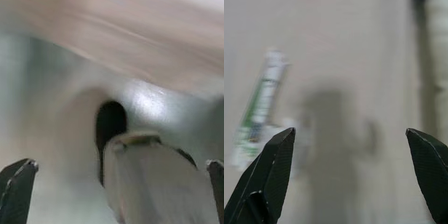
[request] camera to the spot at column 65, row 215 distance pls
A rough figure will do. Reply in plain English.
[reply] The picture puts the spot at column 65, row 215 at a depth of 65 cm.
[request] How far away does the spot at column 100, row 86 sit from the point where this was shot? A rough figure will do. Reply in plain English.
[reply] The spot at column 100, row 86 appears at a camera distance of 63 cm.
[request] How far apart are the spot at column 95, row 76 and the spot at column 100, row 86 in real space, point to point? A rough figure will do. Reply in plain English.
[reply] Going straight from the spot at column 95, row 76 to the spot at column 100, row 86 covers 2 cm.
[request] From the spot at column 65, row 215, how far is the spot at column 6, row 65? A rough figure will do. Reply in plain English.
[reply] The vector from the spot at column 65, row 215 to the spot at column 6, row 65 has a length of 35 cm.
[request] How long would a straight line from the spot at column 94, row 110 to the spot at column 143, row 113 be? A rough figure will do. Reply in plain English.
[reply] The 3D distance between the spot at column 94, row 110 and the spot at column 143, row 113 comes to 11 cm.
